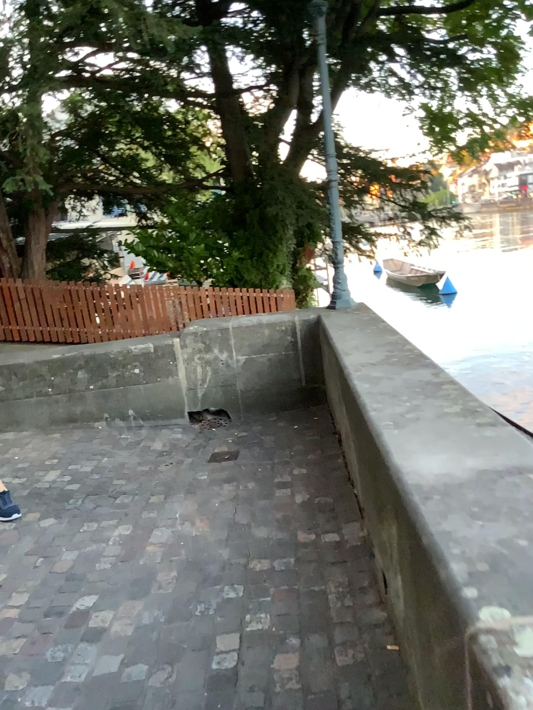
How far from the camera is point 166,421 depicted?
195 inches

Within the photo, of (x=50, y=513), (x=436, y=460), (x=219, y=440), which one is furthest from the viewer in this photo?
(x=219, y=440)

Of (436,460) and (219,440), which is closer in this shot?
(436,460)

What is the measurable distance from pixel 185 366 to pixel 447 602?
393cm

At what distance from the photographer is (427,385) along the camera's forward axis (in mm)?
2465

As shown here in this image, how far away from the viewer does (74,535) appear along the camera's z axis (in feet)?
10.0

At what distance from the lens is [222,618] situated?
2.25 meters

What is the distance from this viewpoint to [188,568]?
2.63 m

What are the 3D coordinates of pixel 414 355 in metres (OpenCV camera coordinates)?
(0.76, 0.04, 3.04)

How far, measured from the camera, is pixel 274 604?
229 cm

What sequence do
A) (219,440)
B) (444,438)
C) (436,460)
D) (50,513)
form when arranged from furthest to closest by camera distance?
(219,440), (50,513), (444,438), (436,460)

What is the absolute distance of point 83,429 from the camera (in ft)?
15.9

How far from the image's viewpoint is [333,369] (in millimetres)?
3689

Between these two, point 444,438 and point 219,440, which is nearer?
point 444,438

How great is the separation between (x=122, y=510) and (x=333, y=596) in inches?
58.2

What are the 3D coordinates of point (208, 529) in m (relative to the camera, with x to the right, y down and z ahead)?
(-0.29, 0.93, 2.99)

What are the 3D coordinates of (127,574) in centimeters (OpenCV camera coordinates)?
(-61, 101, 264)

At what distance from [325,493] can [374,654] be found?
4.41ft

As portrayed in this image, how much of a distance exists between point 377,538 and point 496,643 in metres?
1.40

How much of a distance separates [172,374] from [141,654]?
301 centimetres

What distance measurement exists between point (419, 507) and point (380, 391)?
1.00 metres

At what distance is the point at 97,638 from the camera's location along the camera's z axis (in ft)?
7.27
